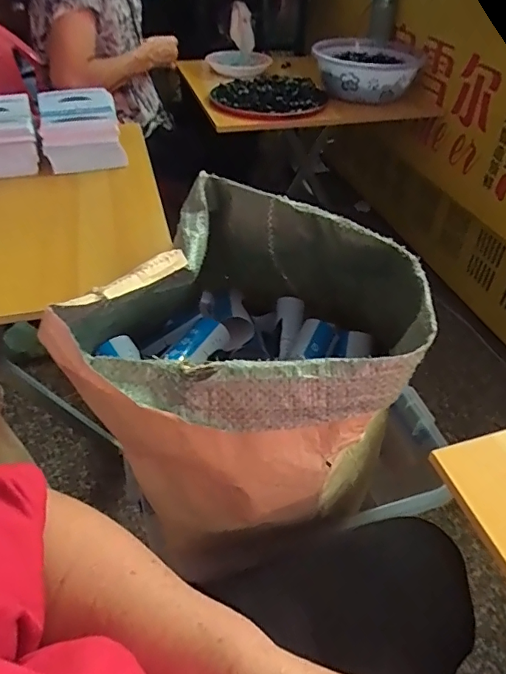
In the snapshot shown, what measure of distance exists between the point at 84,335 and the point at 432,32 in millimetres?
1325

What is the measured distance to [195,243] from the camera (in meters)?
0.529

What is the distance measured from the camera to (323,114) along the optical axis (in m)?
1.285

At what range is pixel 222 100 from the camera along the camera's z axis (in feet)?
4.055

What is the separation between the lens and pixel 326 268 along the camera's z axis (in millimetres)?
525

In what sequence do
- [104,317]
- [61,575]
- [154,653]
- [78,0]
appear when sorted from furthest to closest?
[78,0] → [104,317] → [61,575] → [154,653]

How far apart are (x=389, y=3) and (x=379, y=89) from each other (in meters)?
0.366

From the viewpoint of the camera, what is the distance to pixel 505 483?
37.5cm

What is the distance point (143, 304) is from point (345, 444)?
0.868 feet

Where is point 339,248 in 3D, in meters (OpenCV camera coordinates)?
(0.086, -0.088, 0.478)

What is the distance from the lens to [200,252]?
532 millimetres

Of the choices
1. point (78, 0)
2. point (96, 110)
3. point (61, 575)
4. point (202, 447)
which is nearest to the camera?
point (61, 575)

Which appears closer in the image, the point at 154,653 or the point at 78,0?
the point at 154,653

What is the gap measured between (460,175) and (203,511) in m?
1.138

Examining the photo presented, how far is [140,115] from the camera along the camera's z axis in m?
1.280

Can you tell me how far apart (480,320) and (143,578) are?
141.5 cm

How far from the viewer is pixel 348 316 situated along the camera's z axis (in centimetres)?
57.3

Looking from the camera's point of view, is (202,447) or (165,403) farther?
(202,447)

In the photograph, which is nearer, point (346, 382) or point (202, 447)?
point (346, 382)

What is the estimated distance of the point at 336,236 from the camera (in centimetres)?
46.5

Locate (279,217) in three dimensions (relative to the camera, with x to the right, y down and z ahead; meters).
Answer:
(0.029, -0.128, 0.515)

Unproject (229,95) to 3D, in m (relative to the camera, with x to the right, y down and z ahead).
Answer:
(-0.060, -0.628, 1.250)

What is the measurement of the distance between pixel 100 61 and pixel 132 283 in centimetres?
92.8
